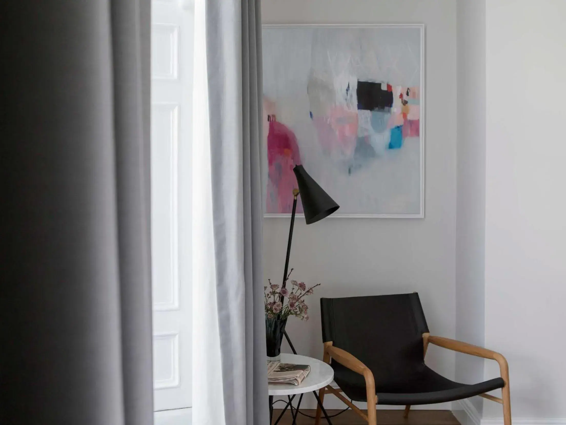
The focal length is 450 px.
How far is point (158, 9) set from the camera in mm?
2268

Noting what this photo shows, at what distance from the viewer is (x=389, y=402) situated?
6.15ft

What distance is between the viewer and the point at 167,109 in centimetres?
223

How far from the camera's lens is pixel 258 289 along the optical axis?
1.62 metres

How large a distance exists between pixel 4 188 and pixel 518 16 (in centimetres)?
277

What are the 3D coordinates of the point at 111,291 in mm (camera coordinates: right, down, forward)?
(-120, 55, 312)

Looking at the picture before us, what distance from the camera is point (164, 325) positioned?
7.22 feet

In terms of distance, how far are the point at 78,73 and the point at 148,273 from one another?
8.1 inches

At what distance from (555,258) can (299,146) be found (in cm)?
155

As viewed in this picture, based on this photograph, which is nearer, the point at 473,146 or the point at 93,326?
the point at 93,326

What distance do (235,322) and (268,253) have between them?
4.99 feet

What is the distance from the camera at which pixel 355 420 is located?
2611 millimetres

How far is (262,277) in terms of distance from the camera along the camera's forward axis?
1.63m

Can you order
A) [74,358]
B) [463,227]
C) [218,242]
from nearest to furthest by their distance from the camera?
[74,358], [218,242], [463,227]

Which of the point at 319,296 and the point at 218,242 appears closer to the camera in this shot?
the point at 218,242

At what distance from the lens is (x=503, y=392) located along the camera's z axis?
6.55ft

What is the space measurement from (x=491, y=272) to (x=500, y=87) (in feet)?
3.26

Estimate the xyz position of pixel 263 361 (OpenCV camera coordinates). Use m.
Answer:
(-0.07, 0.53, 1.59)

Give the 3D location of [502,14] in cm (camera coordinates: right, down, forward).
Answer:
(117, -106, 238)

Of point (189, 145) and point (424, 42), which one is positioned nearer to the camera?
point (189, 145)

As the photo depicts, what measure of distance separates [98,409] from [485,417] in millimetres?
2574

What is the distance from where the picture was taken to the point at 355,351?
2361mm

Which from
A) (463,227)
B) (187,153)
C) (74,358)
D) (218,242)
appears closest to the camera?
(74,358)
